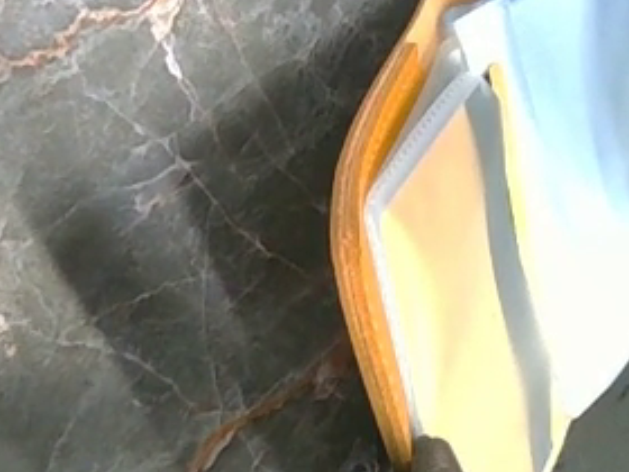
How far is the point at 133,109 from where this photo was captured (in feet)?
0.47

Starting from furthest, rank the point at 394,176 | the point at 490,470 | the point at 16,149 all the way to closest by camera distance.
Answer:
the point at 490,470 → the point at 394,176 → the point at 16,149

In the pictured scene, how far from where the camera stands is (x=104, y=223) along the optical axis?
0.465 feet

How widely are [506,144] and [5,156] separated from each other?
0.09m

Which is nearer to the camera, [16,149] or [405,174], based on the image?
[16,149]

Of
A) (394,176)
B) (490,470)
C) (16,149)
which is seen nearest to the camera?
(16,149)

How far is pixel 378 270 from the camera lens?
147mm

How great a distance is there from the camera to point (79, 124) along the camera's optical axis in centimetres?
13.9

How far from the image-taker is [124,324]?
14.4cm

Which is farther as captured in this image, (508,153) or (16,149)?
(508,153)

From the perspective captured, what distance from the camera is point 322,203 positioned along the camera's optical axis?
0.17 meters

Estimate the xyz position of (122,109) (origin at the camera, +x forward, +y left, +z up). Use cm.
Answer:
(14.3, 2.6, 1.7)

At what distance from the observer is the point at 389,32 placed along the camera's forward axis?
17.6 cm

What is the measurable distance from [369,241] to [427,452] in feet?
0.11

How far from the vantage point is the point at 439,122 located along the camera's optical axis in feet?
0.55

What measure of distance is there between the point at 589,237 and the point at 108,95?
113 millimetres

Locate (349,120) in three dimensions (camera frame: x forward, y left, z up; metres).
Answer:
(0.171, -0.007, 0.020)

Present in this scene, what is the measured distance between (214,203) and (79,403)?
37 millimetres

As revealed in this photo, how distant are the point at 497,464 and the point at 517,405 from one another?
0.53 inches

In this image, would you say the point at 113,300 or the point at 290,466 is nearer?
the point at 113,300

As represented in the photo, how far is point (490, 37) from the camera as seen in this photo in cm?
18.1

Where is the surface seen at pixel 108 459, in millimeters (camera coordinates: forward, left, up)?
(143, 30, -33)

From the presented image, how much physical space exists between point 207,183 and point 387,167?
2.8 cm
